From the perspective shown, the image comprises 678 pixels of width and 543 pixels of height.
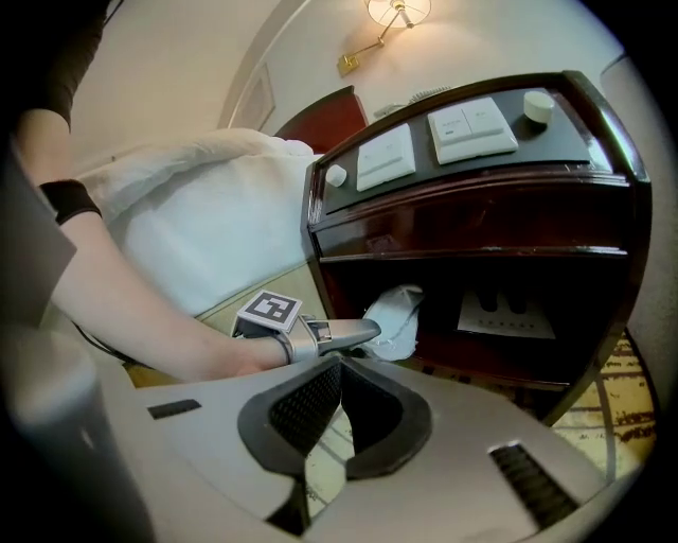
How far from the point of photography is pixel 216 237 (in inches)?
9.38

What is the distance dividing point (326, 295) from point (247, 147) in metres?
0.370

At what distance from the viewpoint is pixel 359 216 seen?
224mm

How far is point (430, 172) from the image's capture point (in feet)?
0.489

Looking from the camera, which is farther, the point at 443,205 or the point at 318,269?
the point at 318,269

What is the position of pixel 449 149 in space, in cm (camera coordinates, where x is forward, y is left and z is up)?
(12.5, -11.9, 13.6)

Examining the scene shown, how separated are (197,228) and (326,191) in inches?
9.51

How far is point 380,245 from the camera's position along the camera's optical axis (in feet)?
0.723

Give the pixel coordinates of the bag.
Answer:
[402, 317]

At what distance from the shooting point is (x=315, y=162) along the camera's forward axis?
30.6 cm

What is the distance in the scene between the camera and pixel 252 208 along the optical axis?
0.278 metres

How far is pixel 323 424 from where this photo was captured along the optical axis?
0.078m

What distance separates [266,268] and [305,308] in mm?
131

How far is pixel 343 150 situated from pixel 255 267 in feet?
0.919

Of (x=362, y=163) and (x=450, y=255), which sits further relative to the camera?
(x=362, y=163)

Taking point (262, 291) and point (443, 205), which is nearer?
point (443, 205)

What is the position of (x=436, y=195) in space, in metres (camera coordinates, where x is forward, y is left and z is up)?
(0.145, -0.105, 0.085)

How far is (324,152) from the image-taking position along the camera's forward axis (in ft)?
2.453
